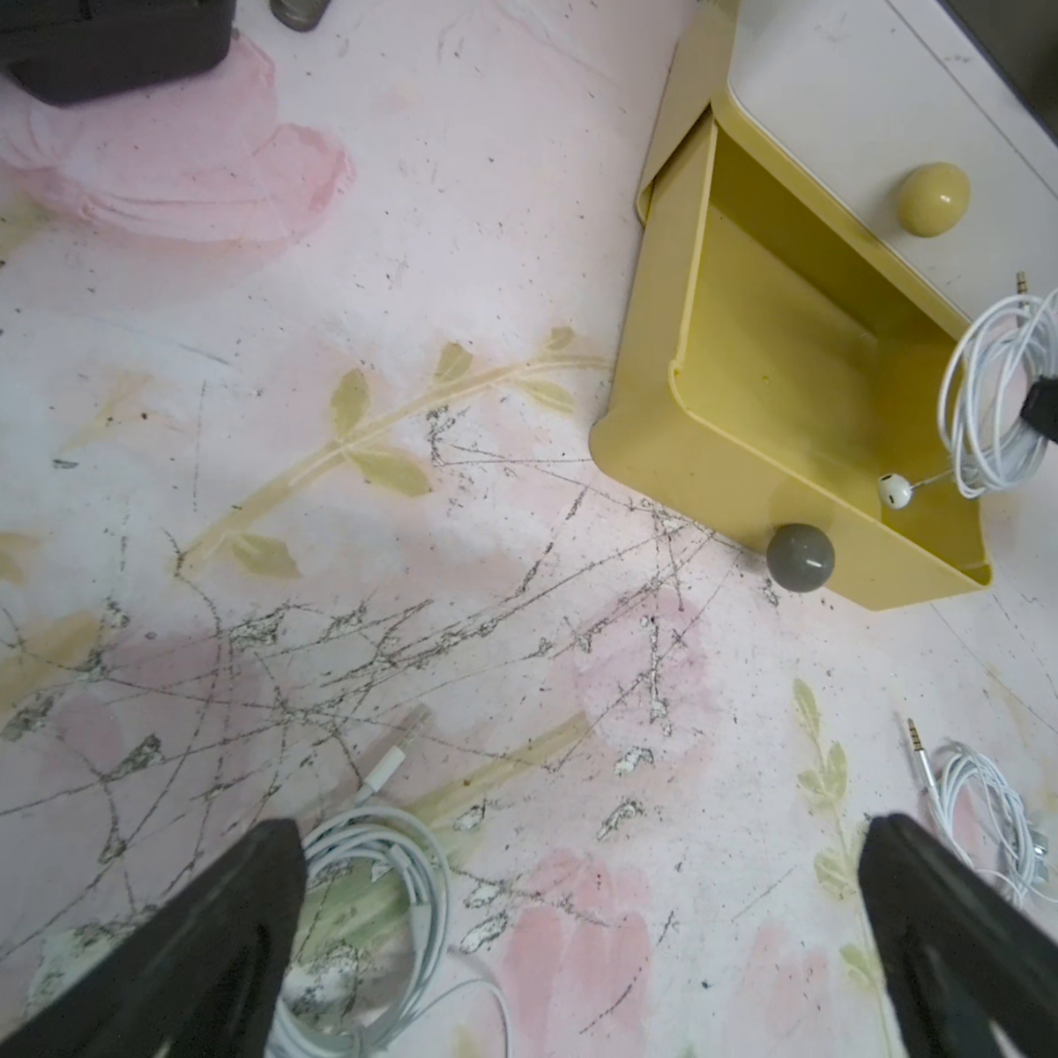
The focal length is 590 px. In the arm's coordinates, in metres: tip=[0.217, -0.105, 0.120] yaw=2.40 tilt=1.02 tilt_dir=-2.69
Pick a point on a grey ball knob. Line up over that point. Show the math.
Grey ball knob: pixel (802, 553)
Spot straight below the gripper: (417, 837)
Error right in the image: about 0.147 m
Error up in the image: about 0.101 m
Image right, in the arm's axes = (cos(yaw), sin(yaw)) = (cos(2.40), sin(2.40)) = (-0.737, 0.675)
Image up, in the arm's axes = (-sin(yaw), cos(yaw)) = (-0.675, -0.737)
Move = error right * image right + error up * image up = 0.147 * (-0.737, 0.675) + 0.101 * (-0.675, -0.737) = (-0.177, 0.025) m
Target = tip + move = (0.217, -0.105) + (-0.177, 0.025) = (0.040, -0.080) m
Distance to move = sqrt((-0.177)^2 + 0.025^2) = 0.179 m
Already lined up (within 0.02 m)? 0.179 >= 0.02, so no
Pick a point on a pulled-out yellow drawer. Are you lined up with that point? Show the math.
Pulled-out yellow drawer: pixel (779, 358)
Spot straight below the gripper: (417, 837)
Error right in the image: about 0.186 m
Error up in the image: about 0.233 m
Image right, in the arm's axes = (cos(yaw), sin(yaw)) = (cos(2.40), sin(2.40)) = (-0.737, 0.675)
Image up, in the arm's axes = (-sin(yaw), cos(yaw)) = (-0.675, -0.737)
Move = error right * image right + error up * image up = 0.186 * (-0.737, 0.675) + 0.233 * (-0.675, -0.737) = (-0.294, -0.046) m
Target = tip + move = (0.217, -0.105) + (-0.294, -0.046) = (-0.077, -0.151) m
Distance to move = sqrt((-0.294)^2 + (-0.046)^2) = 0.298 m
Lined up (within 0.02 m)? 0.298 >= 0.02, so no
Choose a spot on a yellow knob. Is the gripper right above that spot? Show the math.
Yellow knob: pixel (938, 185)
Spot straight below the gripper: (417, 837)
Error right in the image: about 0.170 m
Error up in the image: about 0.237 m
Image right, in the arm's axes = (cos(yaw), sin(yaw)) = (cos(2.40), sin(2.40)) = (-0.737, 0.675)
Image up, in the arm's axes = (-sin(yaw), cos(yaw)) = (-0.675, -0.737)
Move = error right * image right + error up * image up = 0.170 * (-0.737, 0.675) + 0.237 * (-0.675, -0.737) = (-0.285, -0.060) m
Target = tip + move = (0.217, -0.105) + (-0.285, -0.060) = (-0.068, -0.165) m
Distance to move = sqrt((-0.285)^2 + (-0.060)^2) = 0.291 m
Lined up (within 0.02 m)? 0.291 >= 0.02, so no
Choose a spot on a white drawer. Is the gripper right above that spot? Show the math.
White drawer: pixel (868, 82)
Spot straight below the gripper: (417, 837)
Error right in the image: about 0.125 m
Error up in the image: about 0.263 m
Image right, in the arm's axes = (cos(yaw), sin(yaw)) = (cos(2.40), sin(2.40)) = (-0.737, 0.675)
Image up, in the arm's axes = (-sin(yaw), cos(yaw)) = (-0.675, -0.737)
Move = error right * image right + error up * image up = 0.125 * (-0.737, 0.675) + 0.263 * (-0.675, -0.737) = (-0.270, -0.109) m
Target = tip + move = (0.217, -0.105) + (-0.270, -0.109) = (-0.053, -0.214) m
Distance to move = sqrt((-0.270)^2 + (-0.109)^2) = 0.291 m
Lined up (within 0.02 m)? 0.291 >= 0.02, so no
